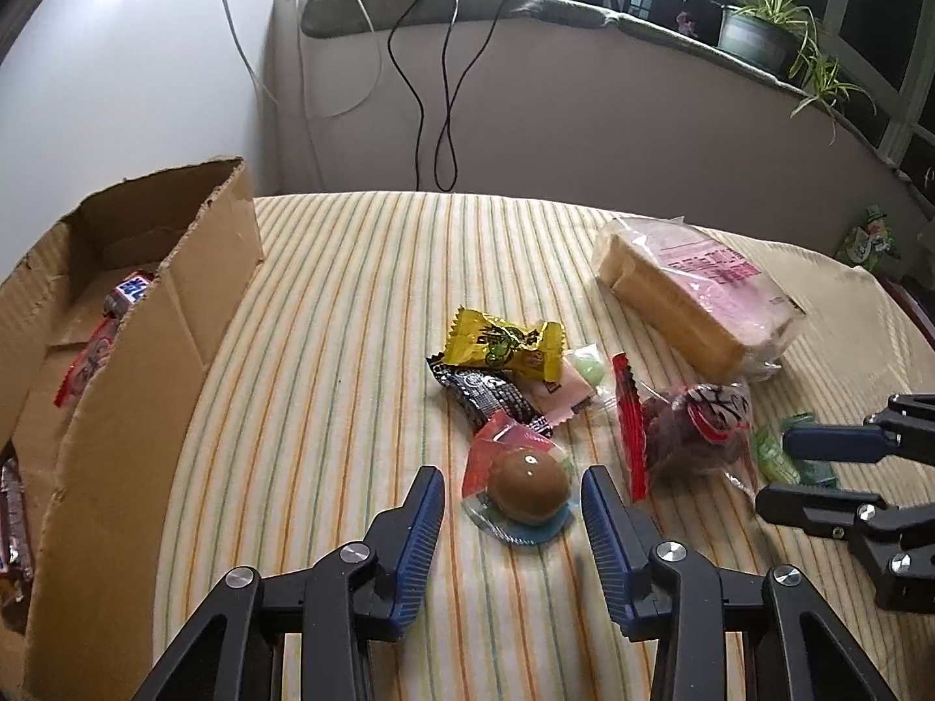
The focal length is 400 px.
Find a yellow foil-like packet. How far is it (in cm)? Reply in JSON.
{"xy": [479, 338], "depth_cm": 16.1}
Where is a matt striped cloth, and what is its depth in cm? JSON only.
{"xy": [512, 682], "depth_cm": 9.0}
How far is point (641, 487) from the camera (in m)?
0.125
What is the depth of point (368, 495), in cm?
12.3
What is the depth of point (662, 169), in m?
0.556
